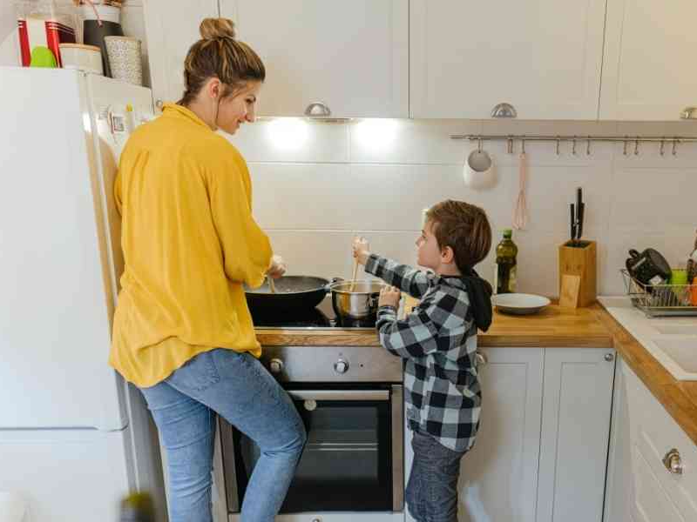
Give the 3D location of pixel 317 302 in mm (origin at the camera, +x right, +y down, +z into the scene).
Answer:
(-95, 126, 1667)

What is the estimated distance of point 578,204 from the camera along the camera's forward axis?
187 centimetres

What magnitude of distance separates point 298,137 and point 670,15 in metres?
1.16

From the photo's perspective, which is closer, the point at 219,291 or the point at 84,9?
the point at 219,291

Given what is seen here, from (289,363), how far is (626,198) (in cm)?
130

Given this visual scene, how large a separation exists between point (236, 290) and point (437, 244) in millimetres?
516

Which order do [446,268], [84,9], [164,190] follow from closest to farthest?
[164,190] → [446,268] → [84,9]

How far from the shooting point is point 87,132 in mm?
1271

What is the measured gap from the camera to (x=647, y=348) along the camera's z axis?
56.8 inches

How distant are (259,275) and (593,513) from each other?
1269 millimetres

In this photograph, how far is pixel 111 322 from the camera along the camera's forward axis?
54.2 inches

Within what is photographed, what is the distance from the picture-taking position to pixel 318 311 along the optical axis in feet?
5.74

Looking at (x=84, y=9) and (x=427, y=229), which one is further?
(x=84, y=9)

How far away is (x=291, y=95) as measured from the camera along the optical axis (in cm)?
160

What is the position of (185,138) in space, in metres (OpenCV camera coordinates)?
(-0.35, -0.26, 1.16)

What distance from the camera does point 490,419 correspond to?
1.62 meters

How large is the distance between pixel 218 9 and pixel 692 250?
1.77m

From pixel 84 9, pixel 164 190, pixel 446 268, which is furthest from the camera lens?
pixel 84 9

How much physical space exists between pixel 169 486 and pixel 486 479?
936mm

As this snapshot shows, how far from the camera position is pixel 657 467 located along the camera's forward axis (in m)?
1.28

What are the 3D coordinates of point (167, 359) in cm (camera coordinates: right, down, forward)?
(-42, 23, 126)

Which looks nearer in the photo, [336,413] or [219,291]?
[219,291]

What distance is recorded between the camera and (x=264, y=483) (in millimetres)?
1458
